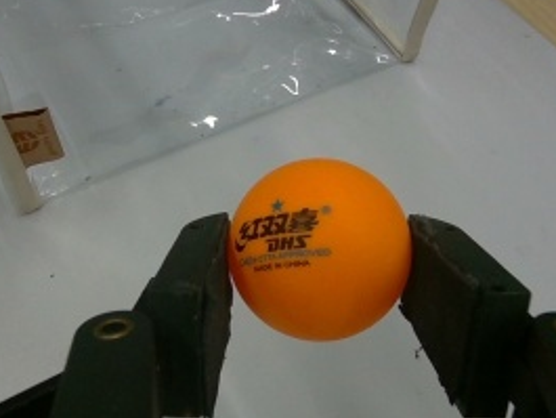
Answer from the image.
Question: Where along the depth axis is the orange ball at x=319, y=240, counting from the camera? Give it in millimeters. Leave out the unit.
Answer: 69

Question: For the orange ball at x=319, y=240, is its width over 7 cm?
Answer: no

